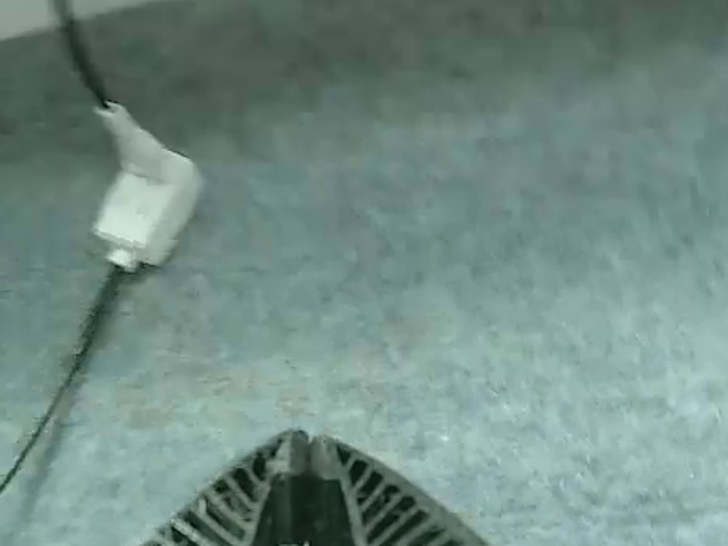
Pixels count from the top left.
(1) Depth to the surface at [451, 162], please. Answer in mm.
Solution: 323 mm
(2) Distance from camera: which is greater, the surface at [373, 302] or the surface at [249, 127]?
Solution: the surface at [249, 127]
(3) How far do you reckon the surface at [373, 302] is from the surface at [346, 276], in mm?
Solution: 18 mm
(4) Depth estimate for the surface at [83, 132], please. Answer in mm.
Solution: 374 mm
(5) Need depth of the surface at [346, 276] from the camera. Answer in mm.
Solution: 305 mm
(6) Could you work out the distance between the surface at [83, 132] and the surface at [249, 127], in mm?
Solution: 90 mm
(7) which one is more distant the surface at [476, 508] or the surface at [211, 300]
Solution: the surface at [211, 300]
